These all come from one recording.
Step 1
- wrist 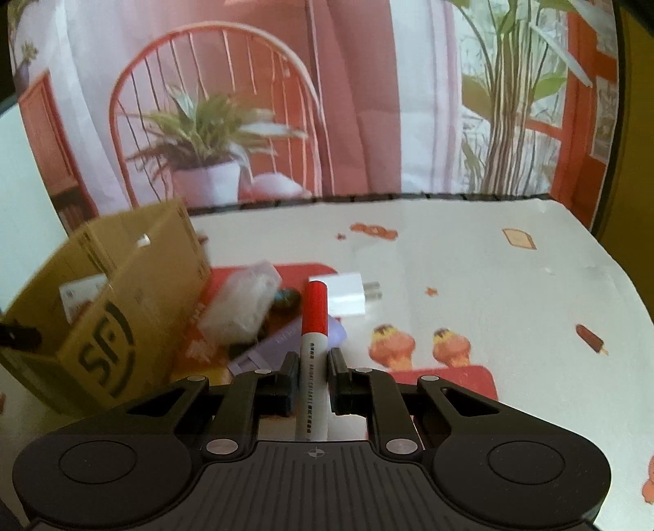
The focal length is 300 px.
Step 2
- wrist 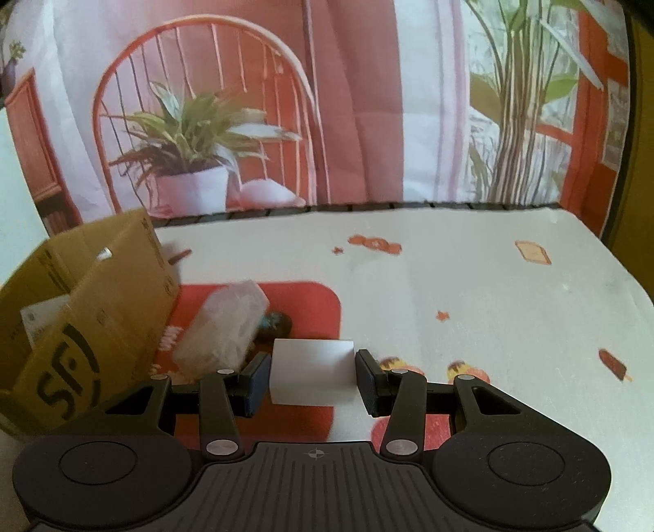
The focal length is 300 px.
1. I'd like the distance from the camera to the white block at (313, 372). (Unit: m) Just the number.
0.137
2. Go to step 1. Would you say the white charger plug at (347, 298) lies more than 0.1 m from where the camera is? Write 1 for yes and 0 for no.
1
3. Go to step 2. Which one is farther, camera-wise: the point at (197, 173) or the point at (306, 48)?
point at (197, 173)
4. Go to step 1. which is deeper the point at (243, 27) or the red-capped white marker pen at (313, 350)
point at (243, 27)
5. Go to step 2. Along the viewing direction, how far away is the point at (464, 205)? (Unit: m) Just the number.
0.409
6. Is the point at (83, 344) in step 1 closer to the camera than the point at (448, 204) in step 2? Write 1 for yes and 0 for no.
1
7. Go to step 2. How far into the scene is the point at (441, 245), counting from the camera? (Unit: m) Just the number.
0.319
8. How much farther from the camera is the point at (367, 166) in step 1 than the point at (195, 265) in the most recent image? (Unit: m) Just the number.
0.097
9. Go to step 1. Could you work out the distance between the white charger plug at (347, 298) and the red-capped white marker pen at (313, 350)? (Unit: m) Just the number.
0.121
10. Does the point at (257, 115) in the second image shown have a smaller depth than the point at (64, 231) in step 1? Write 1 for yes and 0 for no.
1
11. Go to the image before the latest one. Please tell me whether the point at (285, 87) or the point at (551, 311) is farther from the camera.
point at (285, 87)
